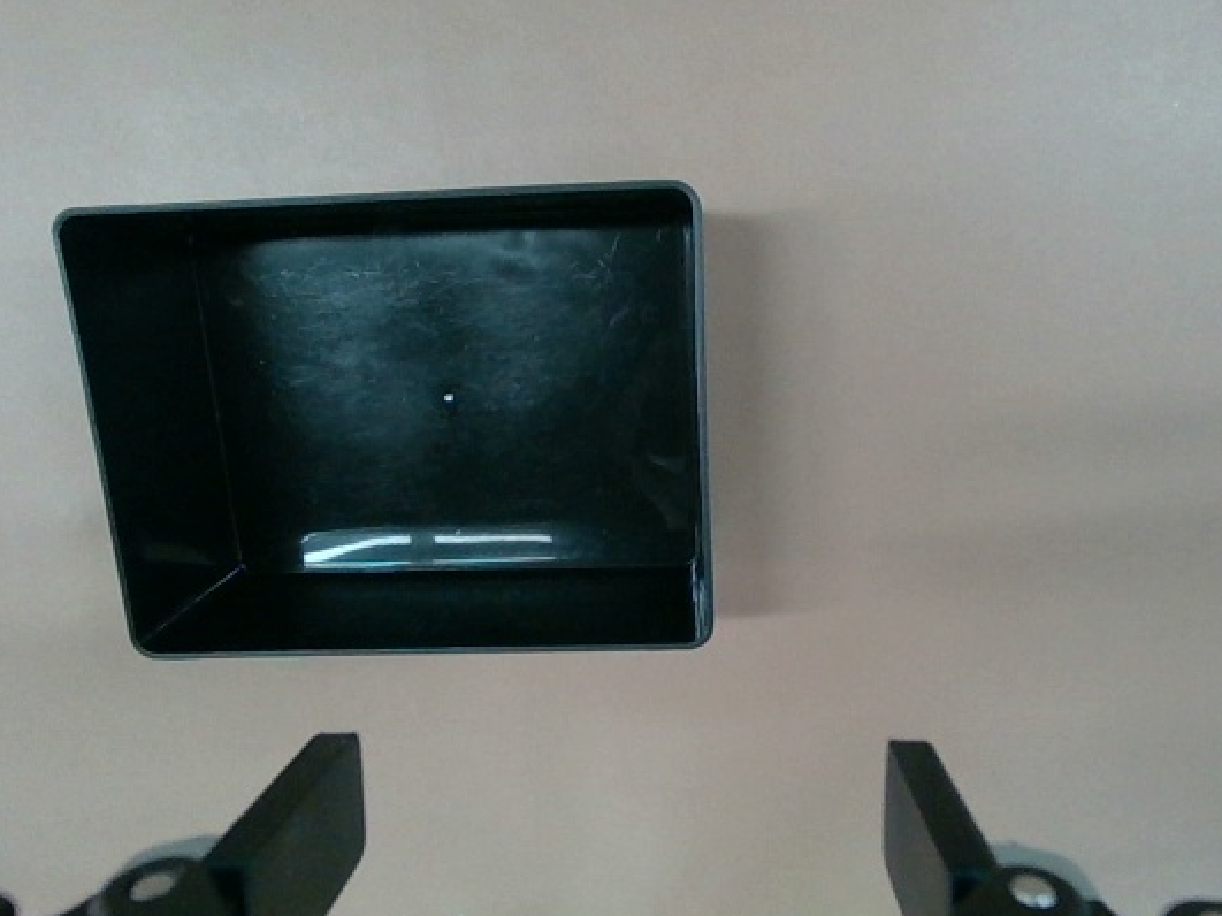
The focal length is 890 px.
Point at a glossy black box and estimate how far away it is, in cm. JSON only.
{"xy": [408, 410], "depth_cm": 52.2}
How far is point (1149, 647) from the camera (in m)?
0.561
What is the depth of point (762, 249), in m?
0.516
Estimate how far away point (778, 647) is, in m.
0.569
